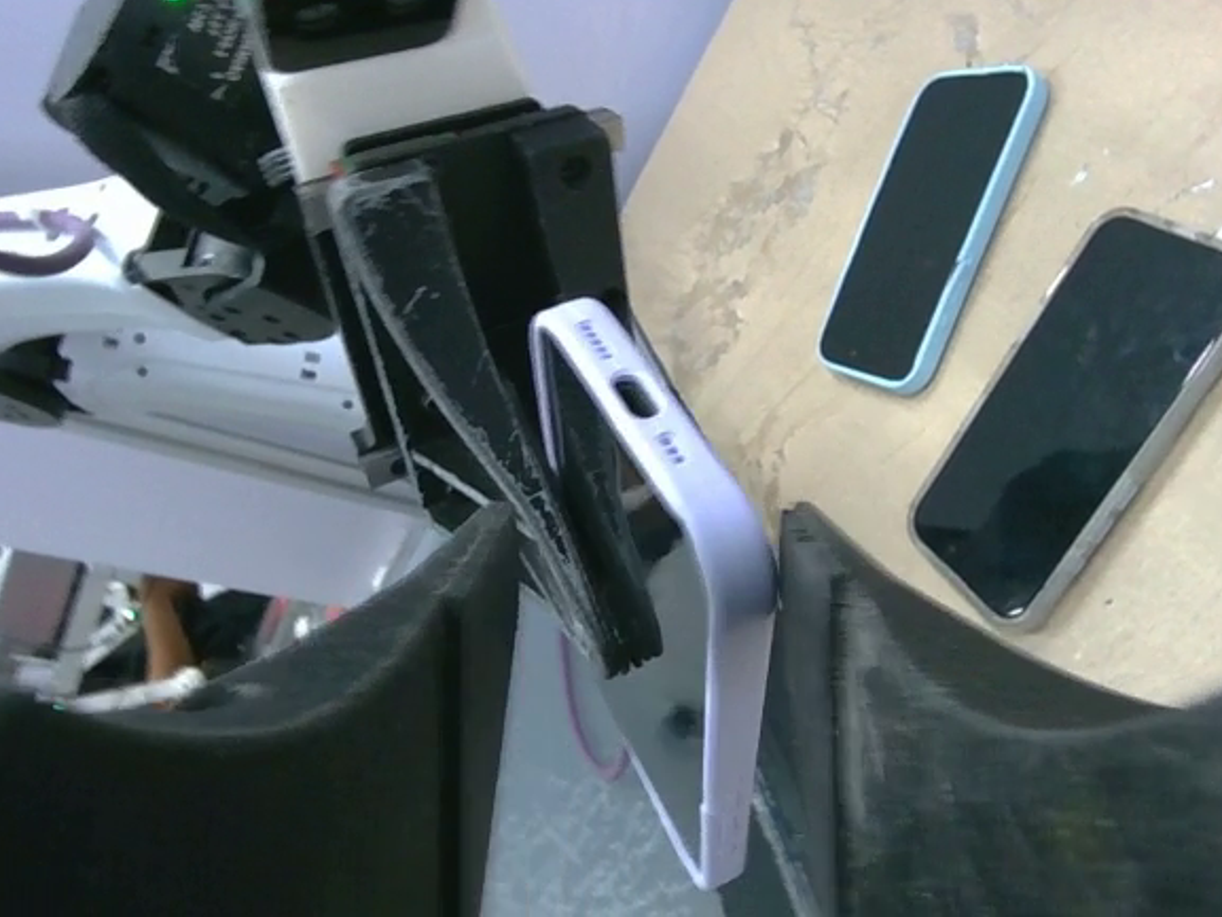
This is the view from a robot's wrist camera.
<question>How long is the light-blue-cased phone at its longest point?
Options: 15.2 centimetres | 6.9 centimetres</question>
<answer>15.2 centimetres</answer>
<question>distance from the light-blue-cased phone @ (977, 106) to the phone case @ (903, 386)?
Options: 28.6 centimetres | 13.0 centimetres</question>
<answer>13.0 centimetres</answer>
